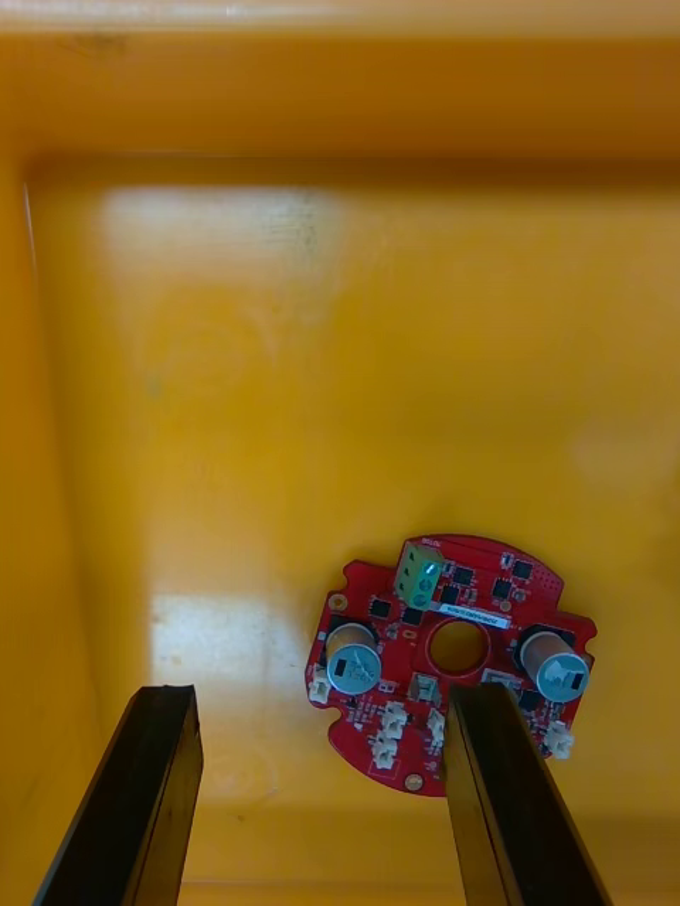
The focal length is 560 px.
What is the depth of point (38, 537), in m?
0.168
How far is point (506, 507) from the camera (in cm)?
17.6
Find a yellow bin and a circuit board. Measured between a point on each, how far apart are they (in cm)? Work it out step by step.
Yellow bin: at (234, 313), depth ≈ 16.1 cm
Circuit board: at (400, 731), depth ≈ 18.9 cm
Difference across the image ≈ 14.6 cm
Depth difference = 18.9 − 16.1 = 2.8 cm
Straight-line distance = √(difference across the image² + depth difference²) = √(14.6² + 2.8²) = 14.9 cm
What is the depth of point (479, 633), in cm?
18.3
